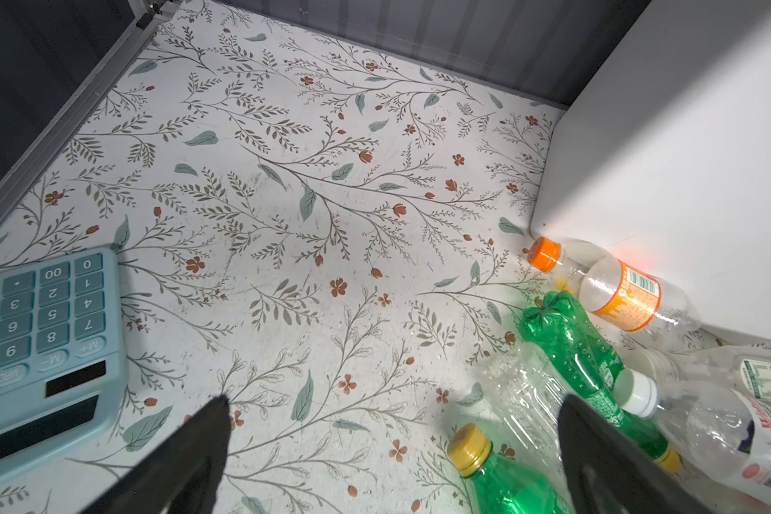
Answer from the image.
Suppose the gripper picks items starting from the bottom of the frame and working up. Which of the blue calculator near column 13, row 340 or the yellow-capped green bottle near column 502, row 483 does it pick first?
the yellow-capped green bottle
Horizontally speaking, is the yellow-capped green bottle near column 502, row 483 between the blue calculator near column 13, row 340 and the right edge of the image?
yes
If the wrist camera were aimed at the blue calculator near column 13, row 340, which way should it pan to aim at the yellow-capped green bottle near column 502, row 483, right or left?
right
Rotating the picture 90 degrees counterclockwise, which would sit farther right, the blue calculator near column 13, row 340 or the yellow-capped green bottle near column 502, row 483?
the yellow-capped green bottle
